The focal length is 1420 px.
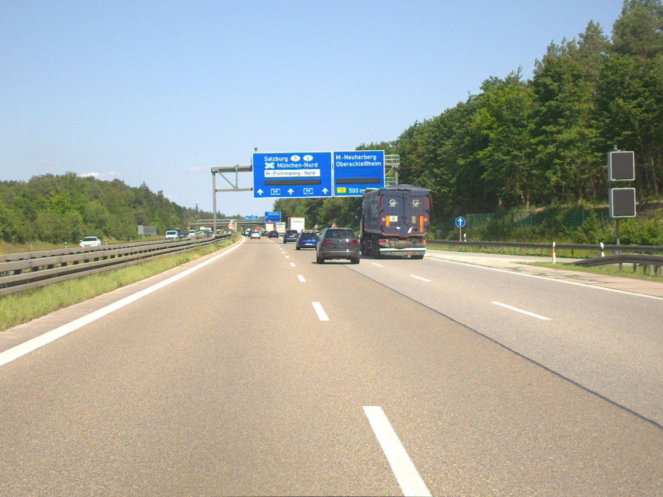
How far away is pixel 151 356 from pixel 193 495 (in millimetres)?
8493

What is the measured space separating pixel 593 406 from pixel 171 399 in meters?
3.65

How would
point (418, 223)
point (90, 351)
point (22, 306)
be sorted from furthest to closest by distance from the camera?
point (418, 223), point (22, 306), point (90, 351)

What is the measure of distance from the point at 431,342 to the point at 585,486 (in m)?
10.3

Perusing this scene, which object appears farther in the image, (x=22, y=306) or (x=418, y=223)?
(x=418, y=223)

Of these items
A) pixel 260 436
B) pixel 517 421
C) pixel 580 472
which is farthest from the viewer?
pixel 517 421

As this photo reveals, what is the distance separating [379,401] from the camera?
12438mm

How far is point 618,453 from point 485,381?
443 cm

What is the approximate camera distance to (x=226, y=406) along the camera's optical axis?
1196cm

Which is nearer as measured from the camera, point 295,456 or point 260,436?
point 295,456

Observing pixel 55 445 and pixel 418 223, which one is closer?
pixel 55 445

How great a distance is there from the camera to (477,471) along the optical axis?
8.88m

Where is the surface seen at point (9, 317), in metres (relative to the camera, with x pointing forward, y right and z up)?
(20.65, -4.69, -1.00)

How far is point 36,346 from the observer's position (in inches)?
701

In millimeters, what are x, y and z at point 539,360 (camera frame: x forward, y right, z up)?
(16311, 2384, -1276)

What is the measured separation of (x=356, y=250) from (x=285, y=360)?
148 ft

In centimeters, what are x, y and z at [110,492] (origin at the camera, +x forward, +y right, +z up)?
(811, -127, -139)

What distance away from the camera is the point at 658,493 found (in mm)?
8208

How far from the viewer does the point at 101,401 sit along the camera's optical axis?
40.2 ft

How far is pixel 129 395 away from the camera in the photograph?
12.7 meters

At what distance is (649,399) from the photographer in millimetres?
12612

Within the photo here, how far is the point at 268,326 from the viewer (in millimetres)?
21802

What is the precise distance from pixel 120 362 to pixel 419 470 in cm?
750
